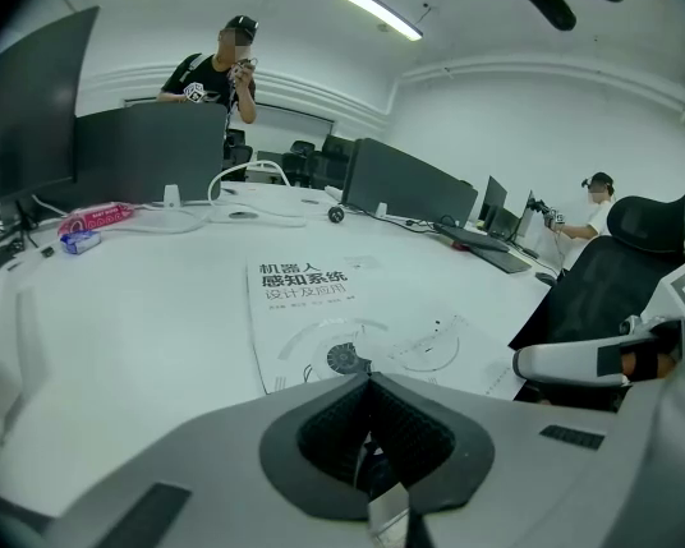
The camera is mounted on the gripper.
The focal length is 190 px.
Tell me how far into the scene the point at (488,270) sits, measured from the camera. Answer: 442 millimetres
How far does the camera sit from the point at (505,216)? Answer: 1172 millimetres
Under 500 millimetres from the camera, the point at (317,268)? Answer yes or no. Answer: Yes
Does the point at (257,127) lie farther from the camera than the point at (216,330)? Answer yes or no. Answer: Yes
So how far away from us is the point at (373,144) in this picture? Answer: 546 millimetres
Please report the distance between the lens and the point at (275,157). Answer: 2760 millimetres
